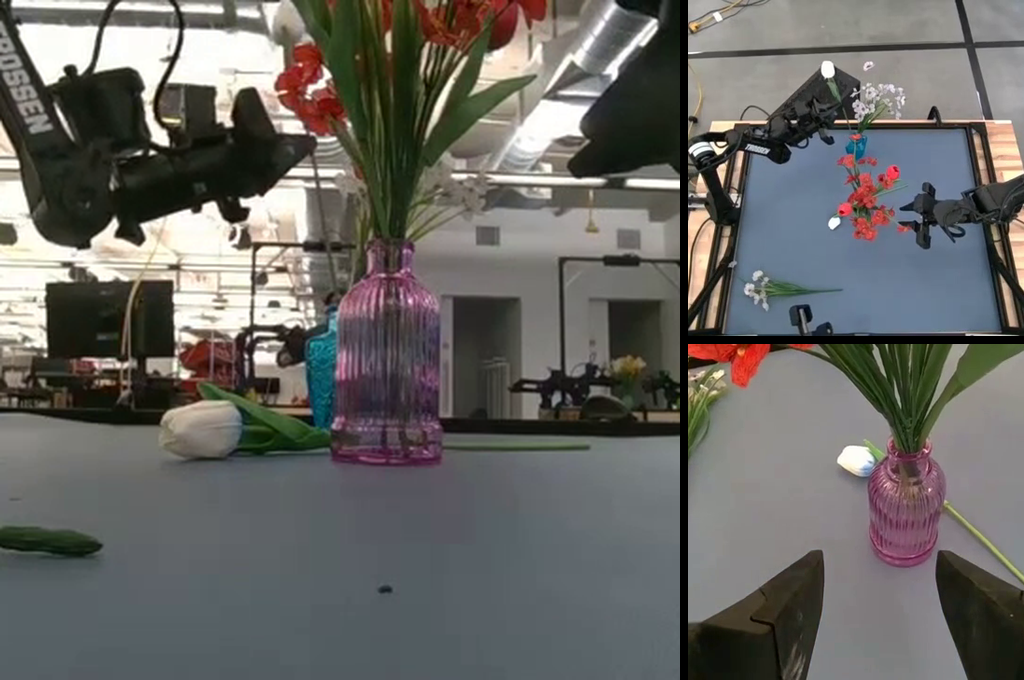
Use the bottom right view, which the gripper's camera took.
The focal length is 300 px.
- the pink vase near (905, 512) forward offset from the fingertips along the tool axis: 0.11 m
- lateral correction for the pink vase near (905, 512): Right
